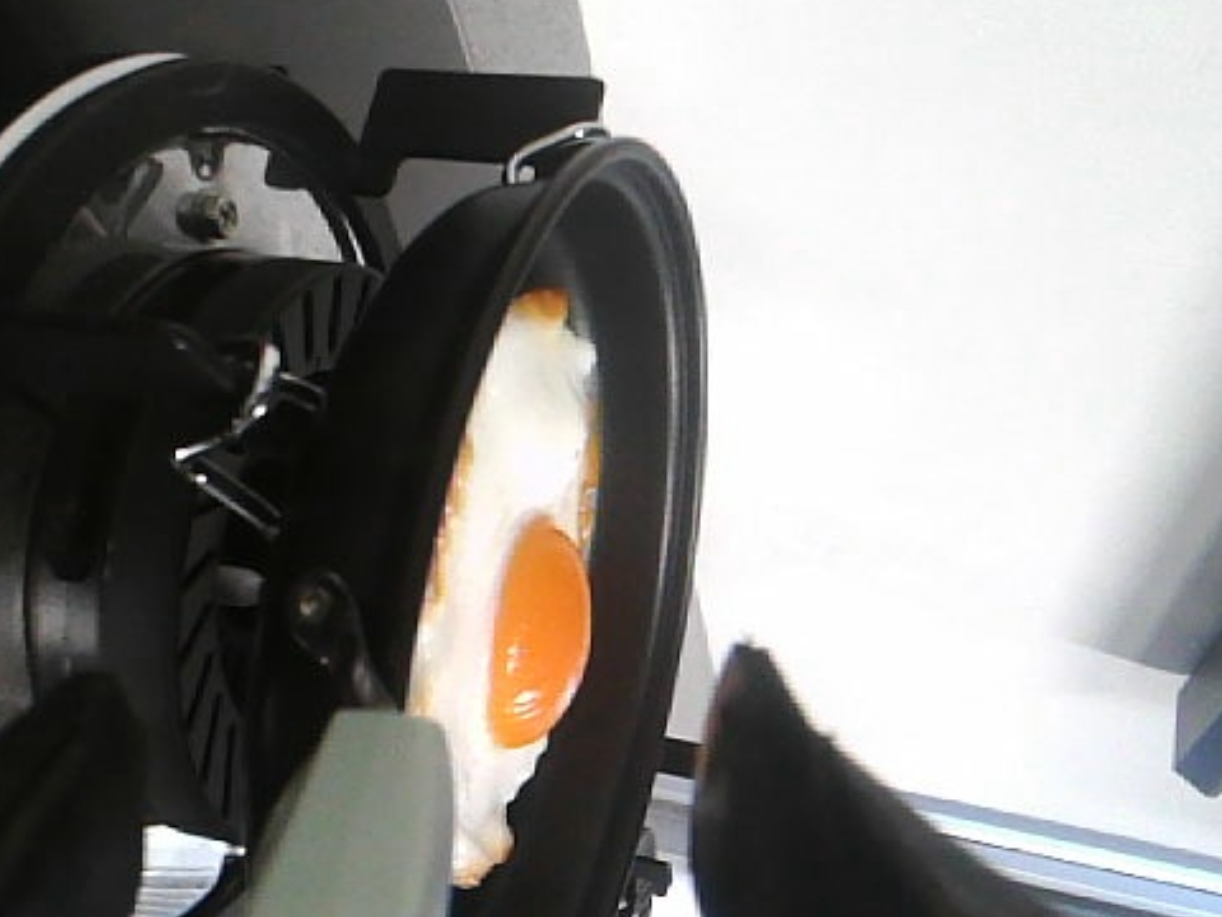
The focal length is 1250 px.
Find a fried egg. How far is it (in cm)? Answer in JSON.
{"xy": [515, 582], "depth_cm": 22.5}
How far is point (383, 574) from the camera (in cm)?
15.1
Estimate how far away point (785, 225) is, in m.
0.503
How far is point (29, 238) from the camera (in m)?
0.184
